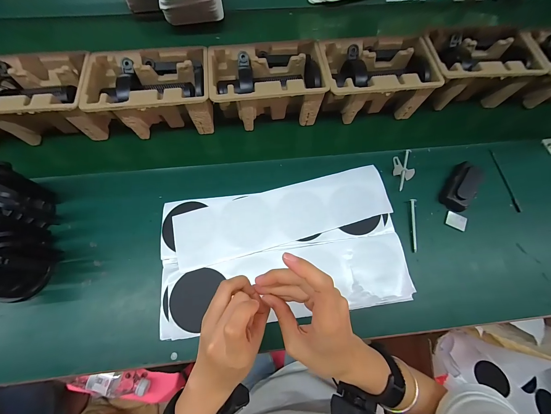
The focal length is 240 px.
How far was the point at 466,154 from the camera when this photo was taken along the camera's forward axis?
0.53m

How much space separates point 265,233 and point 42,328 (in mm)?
389

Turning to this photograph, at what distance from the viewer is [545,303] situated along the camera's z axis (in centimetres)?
43.3

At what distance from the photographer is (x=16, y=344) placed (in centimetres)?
38.4

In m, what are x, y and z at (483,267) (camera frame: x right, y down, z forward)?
(0.378, 0.109, 0.445)

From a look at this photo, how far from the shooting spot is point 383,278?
0.41 m

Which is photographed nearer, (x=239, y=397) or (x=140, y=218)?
(x=239, y=397)

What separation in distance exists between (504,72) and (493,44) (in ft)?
0.36

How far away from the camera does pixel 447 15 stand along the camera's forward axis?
80.8 cm

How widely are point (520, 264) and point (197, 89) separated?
0.68 meters

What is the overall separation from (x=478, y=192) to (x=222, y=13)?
776 millimetres

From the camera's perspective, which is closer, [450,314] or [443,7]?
[450,314]

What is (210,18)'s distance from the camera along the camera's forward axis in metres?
0.68

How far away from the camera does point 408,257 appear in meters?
0.45

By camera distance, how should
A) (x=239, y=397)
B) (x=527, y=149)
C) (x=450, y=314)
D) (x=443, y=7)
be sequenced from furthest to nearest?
(x=443, y=7) → (x=527, y=149) → (x=450, y=314) → (x=239, y=397)

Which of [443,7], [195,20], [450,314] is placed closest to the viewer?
[450,314]

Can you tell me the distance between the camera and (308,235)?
0.44 m

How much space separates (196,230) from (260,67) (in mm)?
351

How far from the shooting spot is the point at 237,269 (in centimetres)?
41.1

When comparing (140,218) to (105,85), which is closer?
(140,218)

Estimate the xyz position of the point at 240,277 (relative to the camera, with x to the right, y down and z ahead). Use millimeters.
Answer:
(-36, 72, 249)

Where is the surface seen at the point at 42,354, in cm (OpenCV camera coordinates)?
(-36.1, 22.9, 37.9)

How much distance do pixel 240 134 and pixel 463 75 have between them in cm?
47.1
